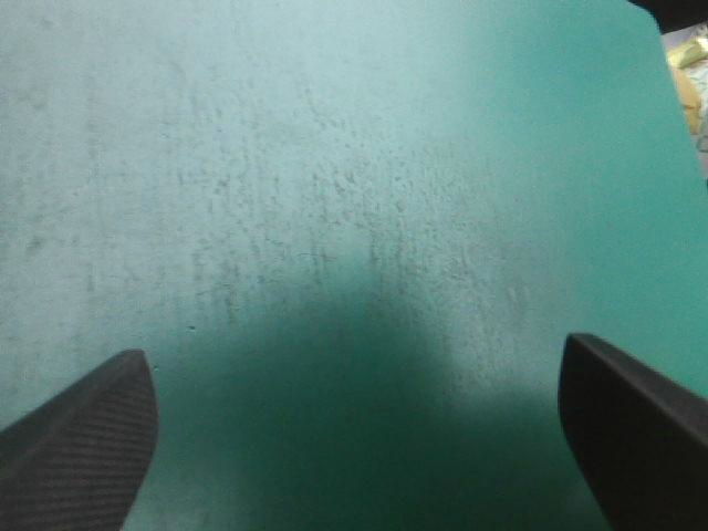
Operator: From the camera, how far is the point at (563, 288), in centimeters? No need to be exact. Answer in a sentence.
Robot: The depth at the point at (563, 288) is 53 cm.
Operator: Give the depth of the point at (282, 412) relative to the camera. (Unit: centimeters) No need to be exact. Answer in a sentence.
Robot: By my estimate, the point at (282, 412) is 33 cm from the camera.
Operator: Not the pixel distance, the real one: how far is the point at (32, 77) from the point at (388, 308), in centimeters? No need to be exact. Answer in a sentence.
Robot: As the crow flies, the point at (32, 77) to the point at (388, 308) is 26 cm.
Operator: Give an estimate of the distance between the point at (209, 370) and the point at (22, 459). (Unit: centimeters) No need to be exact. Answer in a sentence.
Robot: As the crow flies, the point at (209, 370) to the point at (22, 459) is 24 cm.
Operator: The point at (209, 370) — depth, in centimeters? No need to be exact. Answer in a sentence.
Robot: The camera's distance to the point at (209, 370) comes out to 31 cm.
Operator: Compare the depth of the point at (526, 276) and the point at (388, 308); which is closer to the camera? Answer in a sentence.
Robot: Of the point at (526, 276) and the point at (388, 308), the camera is closer to the point at (388, 308).
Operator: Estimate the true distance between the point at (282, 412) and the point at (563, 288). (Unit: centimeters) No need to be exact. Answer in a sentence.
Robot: As the crow flies, the point at (282, 412) to the point at (563, 288) is 32 cm.
